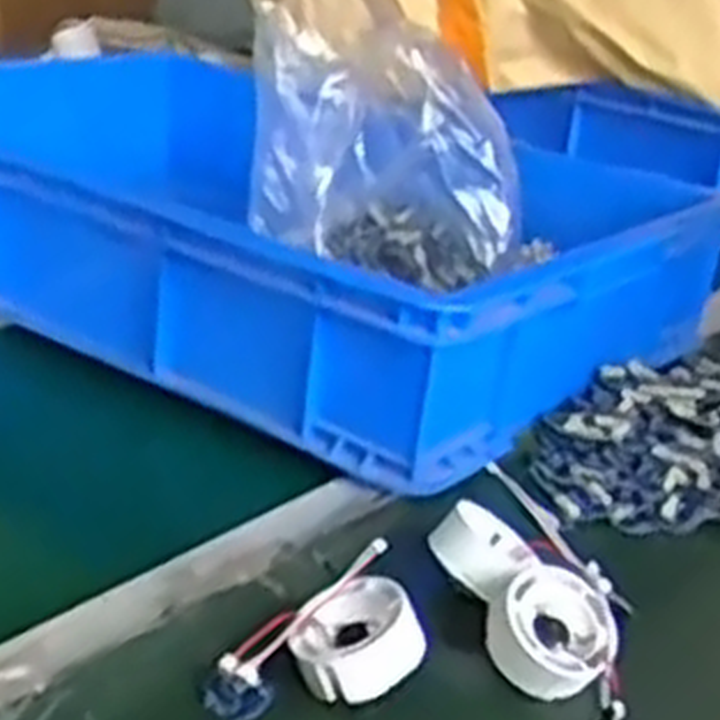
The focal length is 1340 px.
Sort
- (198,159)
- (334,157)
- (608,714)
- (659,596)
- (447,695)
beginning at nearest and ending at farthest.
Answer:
(608,714) → (447,695) → (659,596) → (334,157) → (198,159)

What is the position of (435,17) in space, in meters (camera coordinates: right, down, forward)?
(0.077, -0.349, 1.361)

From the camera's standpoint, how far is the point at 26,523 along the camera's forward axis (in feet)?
3.29

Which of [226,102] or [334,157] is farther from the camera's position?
[226,102]

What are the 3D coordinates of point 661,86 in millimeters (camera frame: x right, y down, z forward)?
(301, -274, 1350)

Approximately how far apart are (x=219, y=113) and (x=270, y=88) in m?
0.35

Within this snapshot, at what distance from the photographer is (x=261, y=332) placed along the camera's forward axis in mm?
768

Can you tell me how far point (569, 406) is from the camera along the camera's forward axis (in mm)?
861

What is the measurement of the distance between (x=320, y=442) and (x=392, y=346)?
0.278 feet

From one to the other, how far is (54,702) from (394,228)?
51.3cm

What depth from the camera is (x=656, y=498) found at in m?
0.78

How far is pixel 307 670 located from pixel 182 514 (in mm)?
335

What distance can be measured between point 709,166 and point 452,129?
0.57 metres

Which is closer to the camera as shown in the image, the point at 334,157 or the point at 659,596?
the point at 659,596

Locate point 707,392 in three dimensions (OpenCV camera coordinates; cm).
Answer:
(22.8, 2.1, 89.2)

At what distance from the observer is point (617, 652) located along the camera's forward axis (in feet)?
1.97

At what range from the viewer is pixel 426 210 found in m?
0.93

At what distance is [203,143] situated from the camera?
3.889 ft

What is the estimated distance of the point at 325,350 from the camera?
739 mm

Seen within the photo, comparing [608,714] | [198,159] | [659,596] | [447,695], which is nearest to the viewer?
[608,714]

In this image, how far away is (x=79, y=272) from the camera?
0.85m

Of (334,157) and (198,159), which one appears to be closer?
(334,157)

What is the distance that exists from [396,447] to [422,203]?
244mm
